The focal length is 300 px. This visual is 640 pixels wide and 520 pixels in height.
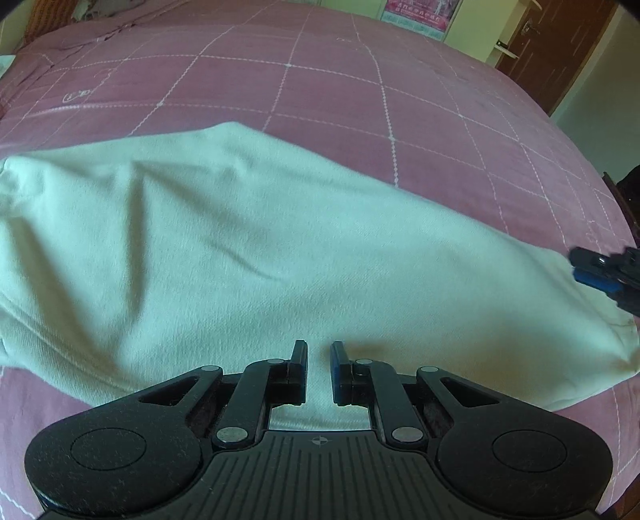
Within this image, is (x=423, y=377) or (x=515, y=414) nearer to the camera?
(x=515, y=414)

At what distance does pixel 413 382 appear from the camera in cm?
9.3

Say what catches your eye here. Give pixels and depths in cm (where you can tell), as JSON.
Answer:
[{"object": "brown door", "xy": [560, 52]}, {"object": "pink grid bedspread", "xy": [320, 92], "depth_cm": 35.3}]

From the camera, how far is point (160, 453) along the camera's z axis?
1.95 inches

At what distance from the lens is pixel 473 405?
0.077 metres

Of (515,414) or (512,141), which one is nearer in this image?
(515,414)

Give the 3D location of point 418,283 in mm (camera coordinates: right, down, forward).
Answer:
(72, 4, 216)

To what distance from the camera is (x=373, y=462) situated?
0.053 metres

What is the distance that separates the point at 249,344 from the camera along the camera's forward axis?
0.565ft

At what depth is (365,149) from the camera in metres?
0.307

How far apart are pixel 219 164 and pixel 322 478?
0.251 metres

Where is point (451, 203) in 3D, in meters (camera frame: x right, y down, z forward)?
(0.138, -0.078, 0.293)

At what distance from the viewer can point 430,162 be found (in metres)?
0.324

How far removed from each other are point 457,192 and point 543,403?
23.8cm

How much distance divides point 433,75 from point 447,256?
499 millimetres

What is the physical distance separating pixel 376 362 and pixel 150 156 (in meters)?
0.260

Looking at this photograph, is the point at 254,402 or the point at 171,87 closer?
the point at 254,402

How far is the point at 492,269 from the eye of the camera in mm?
241
